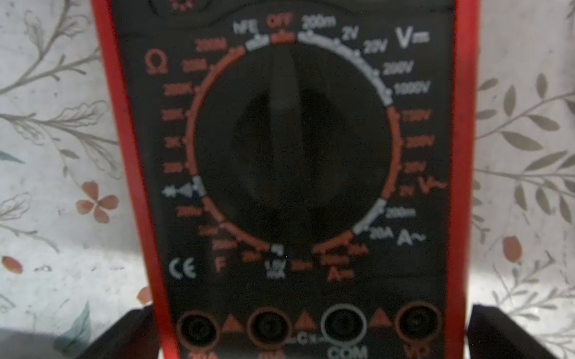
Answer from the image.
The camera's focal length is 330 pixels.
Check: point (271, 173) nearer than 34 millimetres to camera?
no
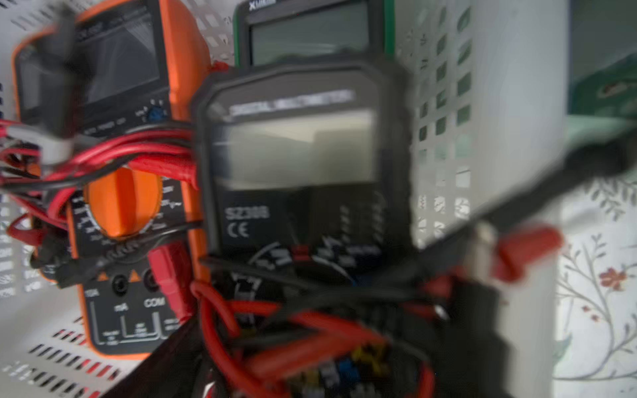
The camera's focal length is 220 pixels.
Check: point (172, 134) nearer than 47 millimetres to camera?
no
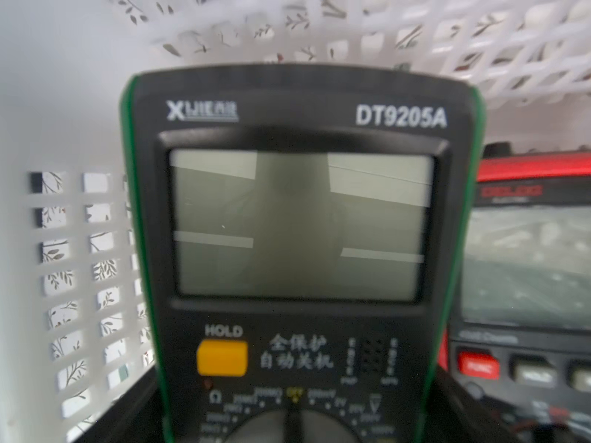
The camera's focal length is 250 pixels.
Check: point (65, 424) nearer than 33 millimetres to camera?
no
